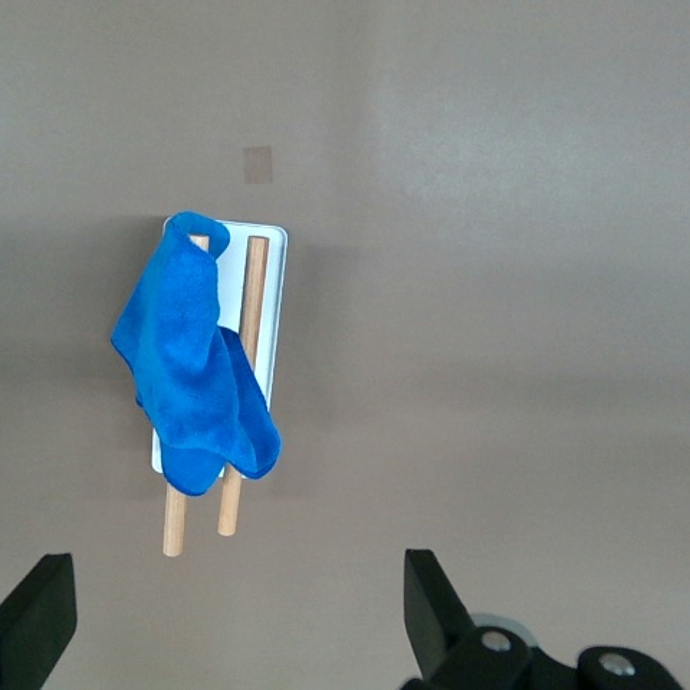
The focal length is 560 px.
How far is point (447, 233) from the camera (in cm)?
50.1
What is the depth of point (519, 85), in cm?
47.1
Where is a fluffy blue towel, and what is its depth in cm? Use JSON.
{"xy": [197, 391], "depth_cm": 36.7}
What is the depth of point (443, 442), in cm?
55.9
